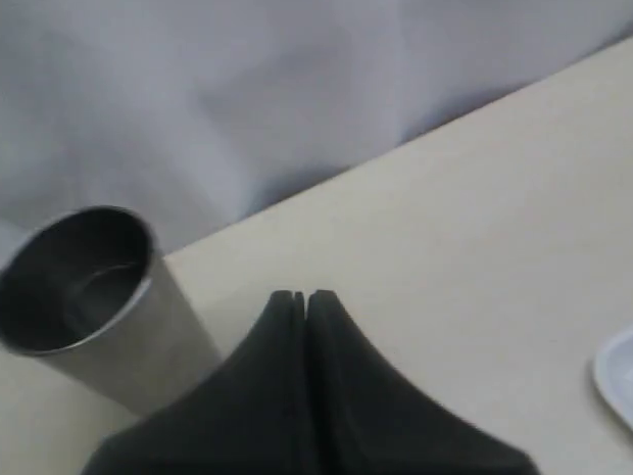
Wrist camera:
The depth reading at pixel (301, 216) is 44.3 centimeters.
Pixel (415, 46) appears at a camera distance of 40.8 centimeters.
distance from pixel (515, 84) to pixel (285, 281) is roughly 29.3 centimeters
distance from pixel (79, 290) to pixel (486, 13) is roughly 37.4 centimeters
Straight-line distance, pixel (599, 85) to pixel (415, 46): 18.5 centimeters.
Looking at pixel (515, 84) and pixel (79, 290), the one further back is pixel (515, 84).
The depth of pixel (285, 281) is 40.2 centimeters.
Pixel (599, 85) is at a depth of 45.9 centimeters.
